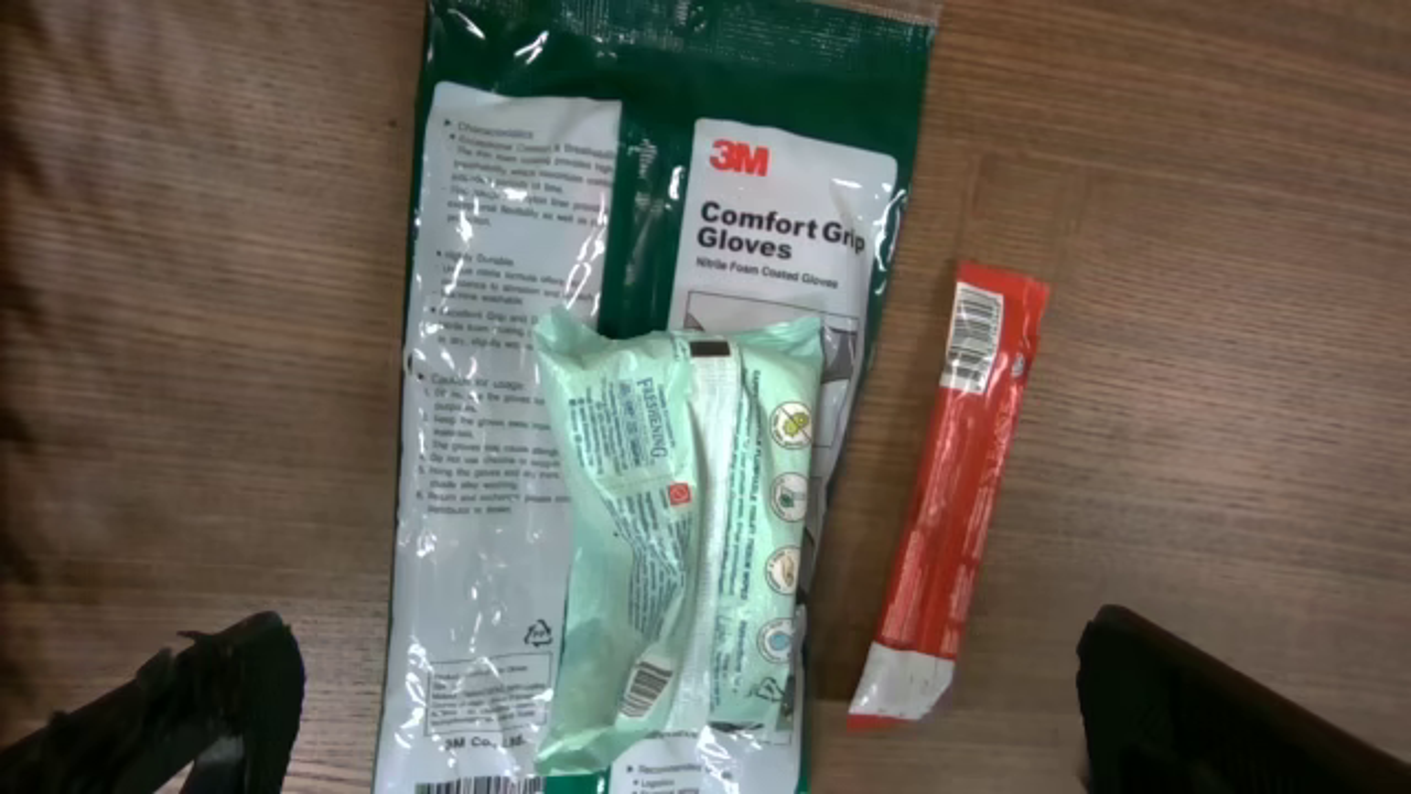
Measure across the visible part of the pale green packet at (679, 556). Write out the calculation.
Real size ≈ 10.8 cm
Endpoints: (679, 331), (679, 728)
Apparent size = 728 - 331 = 397 px
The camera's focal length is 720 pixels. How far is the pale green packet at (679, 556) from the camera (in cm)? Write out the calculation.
Depth = focal length × real size / apparent size = 720 × 10.8 / 397 = 19.6 cm
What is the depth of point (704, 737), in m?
0.22
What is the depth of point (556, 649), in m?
0.20
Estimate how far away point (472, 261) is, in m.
0.19
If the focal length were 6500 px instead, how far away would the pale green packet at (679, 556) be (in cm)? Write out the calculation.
Depth = focal length × real size / apparent size = 6500 × 10.8 / 397 = 176.8 cm
